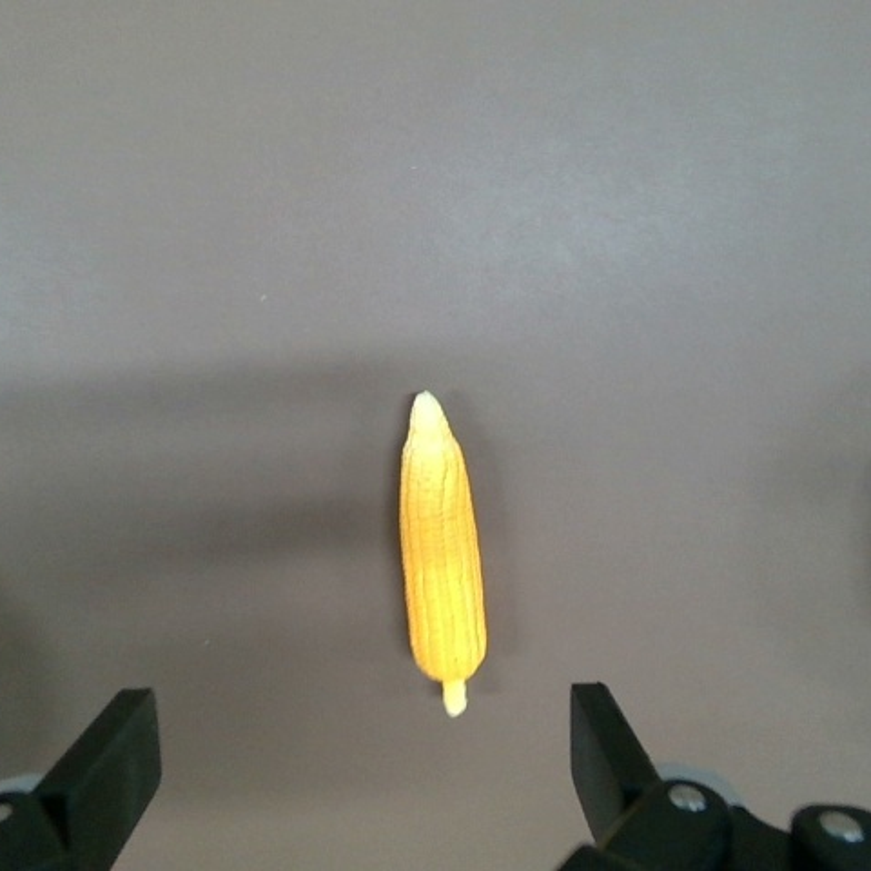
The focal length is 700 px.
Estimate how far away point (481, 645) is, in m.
0.449
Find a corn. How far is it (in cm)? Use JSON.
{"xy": [443, 556], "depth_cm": 42.6}
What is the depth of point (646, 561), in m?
0.460
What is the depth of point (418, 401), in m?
0.428
